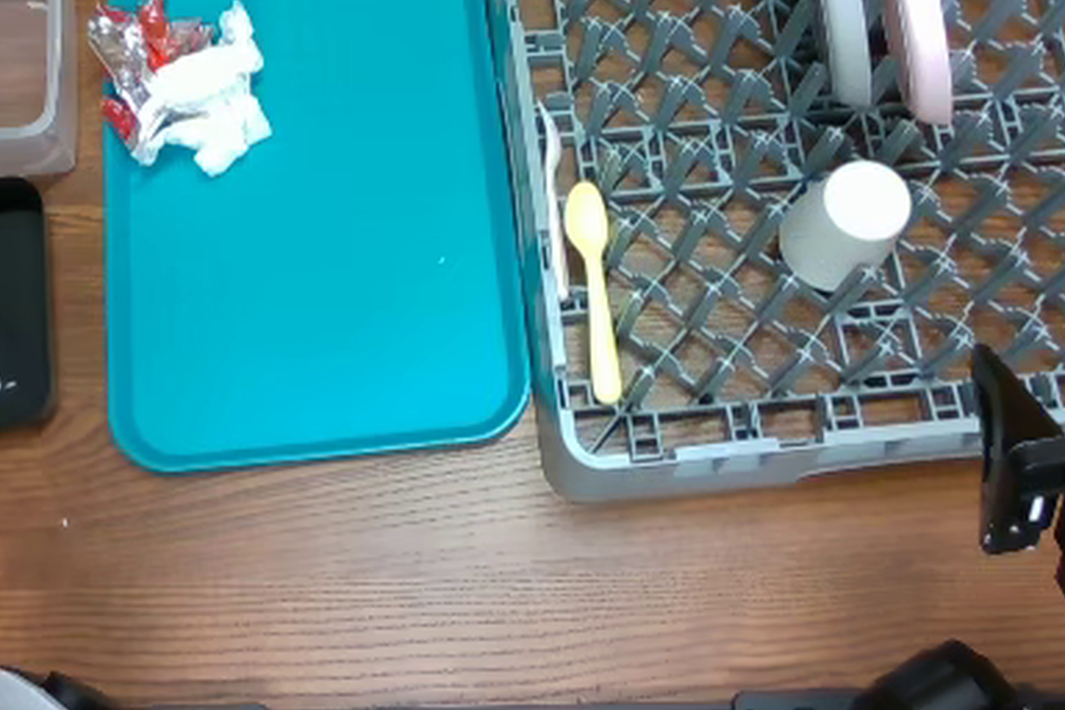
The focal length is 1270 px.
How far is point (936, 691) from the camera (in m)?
0.690
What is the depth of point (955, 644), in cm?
71.4
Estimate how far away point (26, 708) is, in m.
0.653
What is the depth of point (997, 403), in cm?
47.1
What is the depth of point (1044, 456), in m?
0.440
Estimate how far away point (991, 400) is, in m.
0.477
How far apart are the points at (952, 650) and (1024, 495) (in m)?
0.305
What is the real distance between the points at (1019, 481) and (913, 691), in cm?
30.3
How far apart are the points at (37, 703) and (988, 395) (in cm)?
49.6
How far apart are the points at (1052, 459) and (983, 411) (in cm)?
6.6
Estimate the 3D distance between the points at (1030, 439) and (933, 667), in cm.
31.8
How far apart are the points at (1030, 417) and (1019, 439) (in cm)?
1.6
